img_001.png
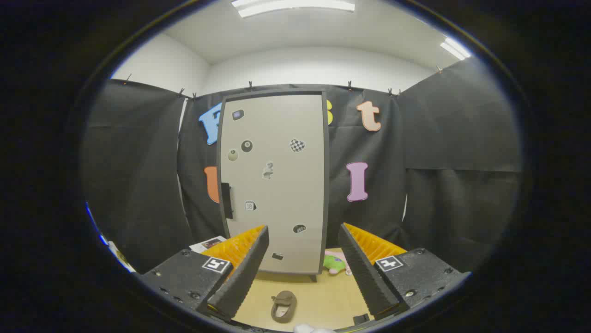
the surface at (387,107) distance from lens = 95.3 cm
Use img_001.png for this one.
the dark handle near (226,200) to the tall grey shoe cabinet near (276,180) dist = 22.3 cm
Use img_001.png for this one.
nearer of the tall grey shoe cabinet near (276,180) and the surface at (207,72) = the tall grey shoe cabinet near (276,180)
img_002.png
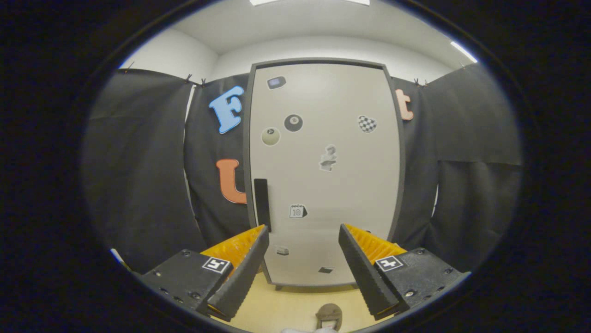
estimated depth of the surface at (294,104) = 33.9 cm
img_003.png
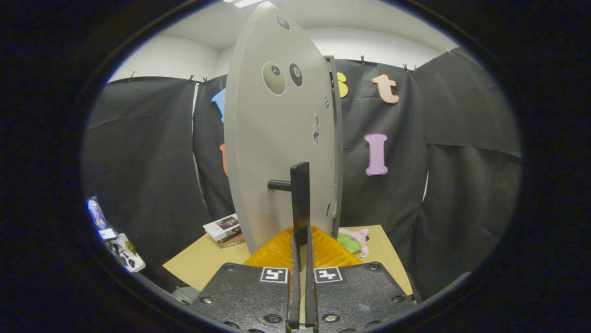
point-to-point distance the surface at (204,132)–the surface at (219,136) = 12.5 cm
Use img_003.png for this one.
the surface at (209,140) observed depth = 74.1 cm
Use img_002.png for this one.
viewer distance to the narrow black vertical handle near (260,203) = 36.6 cm
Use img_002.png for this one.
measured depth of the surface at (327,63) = 31.1 cm
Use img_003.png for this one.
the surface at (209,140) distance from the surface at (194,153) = 16.4 cm
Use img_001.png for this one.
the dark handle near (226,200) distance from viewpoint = 50.4 cm
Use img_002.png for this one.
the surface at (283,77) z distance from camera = 33.4 cm
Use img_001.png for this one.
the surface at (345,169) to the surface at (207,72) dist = 179.2 cm
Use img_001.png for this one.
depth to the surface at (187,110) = 93.4 cm
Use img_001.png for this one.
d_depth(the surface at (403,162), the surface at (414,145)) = 13.0 cm
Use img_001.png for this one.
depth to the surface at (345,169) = 101.6 cm
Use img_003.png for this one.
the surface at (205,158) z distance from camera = 76.0 cm
